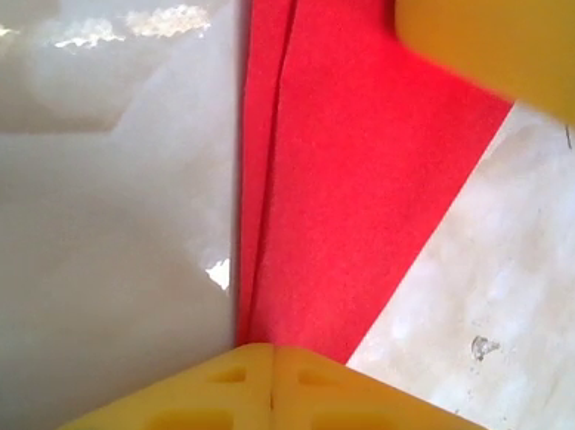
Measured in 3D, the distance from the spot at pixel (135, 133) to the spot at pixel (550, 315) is one hundred twenty-nine millimetres.
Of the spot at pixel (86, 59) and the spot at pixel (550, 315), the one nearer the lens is the spot at pixel (86, 59).
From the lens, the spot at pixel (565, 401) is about one hundred seventy-seven millimetres away.
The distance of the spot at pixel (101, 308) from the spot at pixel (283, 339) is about thirty-one millimetres.
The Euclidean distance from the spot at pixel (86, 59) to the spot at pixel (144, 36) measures eight millimetres.
